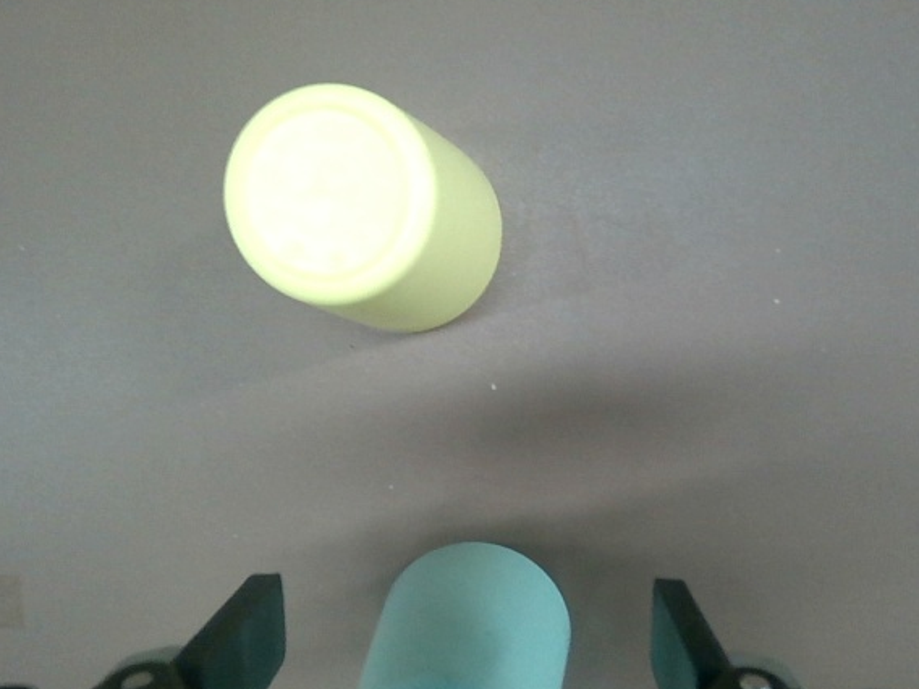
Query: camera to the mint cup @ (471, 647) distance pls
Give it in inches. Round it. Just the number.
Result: 7
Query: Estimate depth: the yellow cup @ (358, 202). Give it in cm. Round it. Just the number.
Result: 16
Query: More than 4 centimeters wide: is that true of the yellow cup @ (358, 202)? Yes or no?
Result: Yes.
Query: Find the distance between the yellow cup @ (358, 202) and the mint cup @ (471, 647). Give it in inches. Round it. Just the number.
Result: 5
